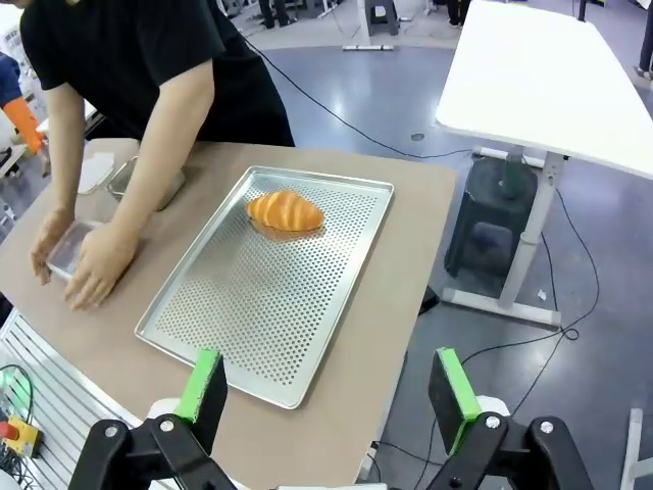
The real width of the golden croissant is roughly 6.6 cm.
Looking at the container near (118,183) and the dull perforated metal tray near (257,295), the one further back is the container.
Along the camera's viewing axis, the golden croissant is 59.2 cm out.
